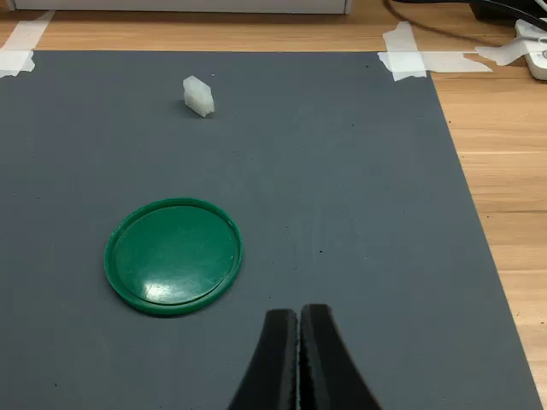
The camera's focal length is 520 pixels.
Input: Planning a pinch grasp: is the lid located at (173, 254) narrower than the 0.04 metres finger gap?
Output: no
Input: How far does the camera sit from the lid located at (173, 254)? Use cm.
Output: ~32.9 centimetres
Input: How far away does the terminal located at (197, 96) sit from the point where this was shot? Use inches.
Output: ~16.4 inches
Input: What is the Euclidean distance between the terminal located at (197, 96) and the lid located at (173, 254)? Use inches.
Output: ~5.8 inches
